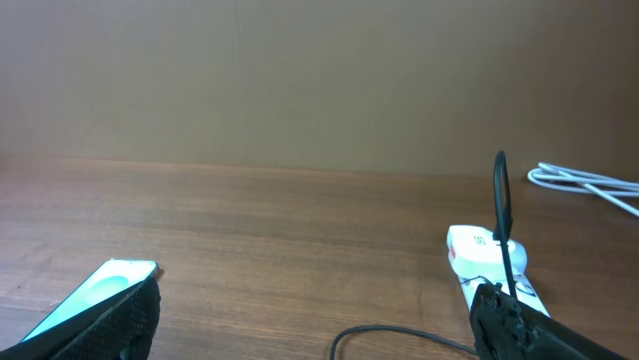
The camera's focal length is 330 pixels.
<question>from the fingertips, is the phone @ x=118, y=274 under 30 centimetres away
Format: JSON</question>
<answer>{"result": false}</answer>
